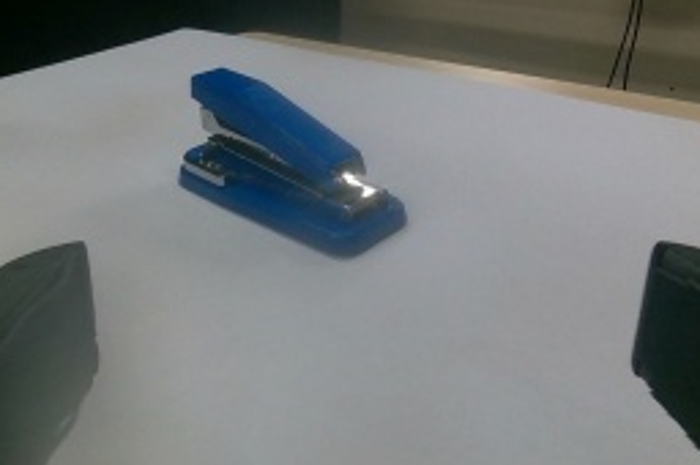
the stapler seen at (274, 165), width
[centimetres]
5.8 cm

